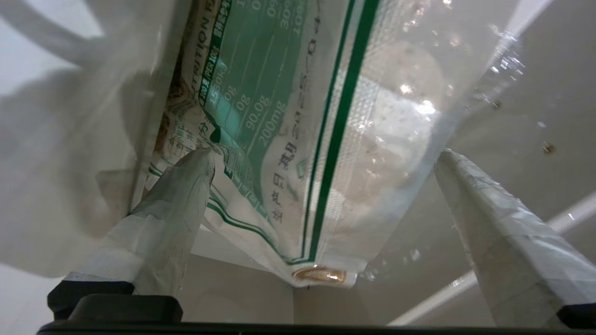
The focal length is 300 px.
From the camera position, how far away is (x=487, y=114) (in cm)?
28.0

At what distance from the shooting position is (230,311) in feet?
1.366

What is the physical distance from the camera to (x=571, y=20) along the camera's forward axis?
23.0cm

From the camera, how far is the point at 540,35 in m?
0.239

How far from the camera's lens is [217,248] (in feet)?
1.486

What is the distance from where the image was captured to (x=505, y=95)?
0.881 feet

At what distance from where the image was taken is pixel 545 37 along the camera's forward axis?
23.9 cm

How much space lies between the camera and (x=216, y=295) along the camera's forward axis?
42.3 cm
